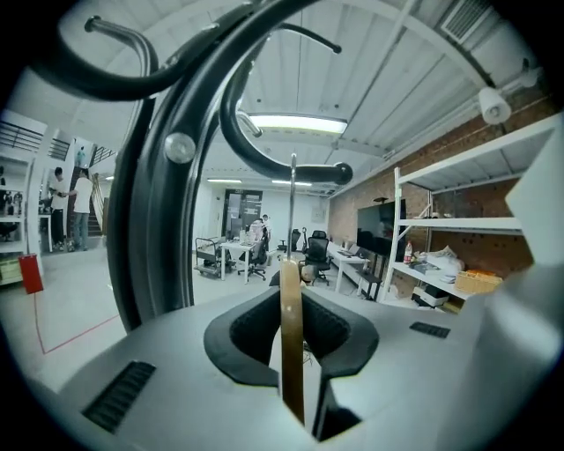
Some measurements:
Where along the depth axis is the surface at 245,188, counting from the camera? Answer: About 480.7 cm.
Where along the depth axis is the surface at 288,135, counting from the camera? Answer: About 206.0 cm.
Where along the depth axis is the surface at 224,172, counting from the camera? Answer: About 416.5 cm.
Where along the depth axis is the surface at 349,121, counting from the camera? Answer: About 157.2 cm.
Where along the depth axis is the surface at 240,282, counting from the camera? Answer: About 253.1 cm.
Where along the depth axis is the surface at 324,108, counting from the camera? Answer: About 142.5 cm.
